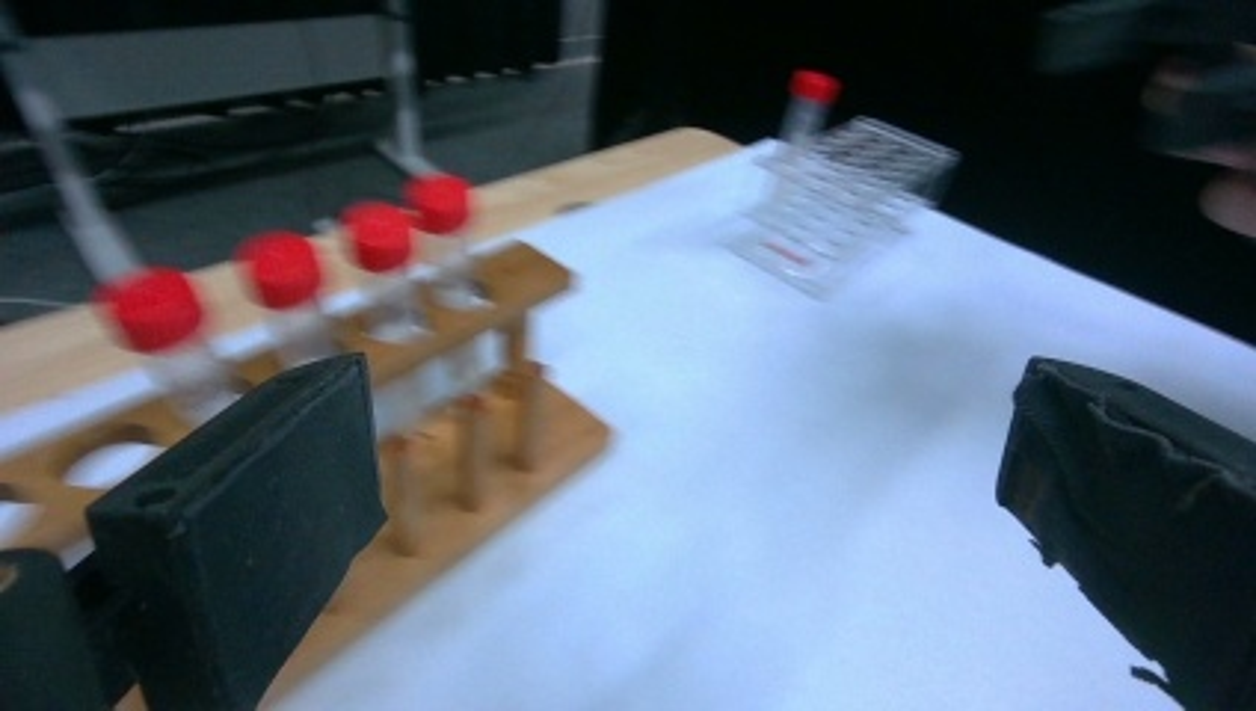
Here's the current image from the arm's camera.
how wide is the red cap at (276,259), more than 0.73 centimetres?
yes
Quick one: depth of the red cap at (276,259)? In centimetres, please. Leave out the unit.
17.4
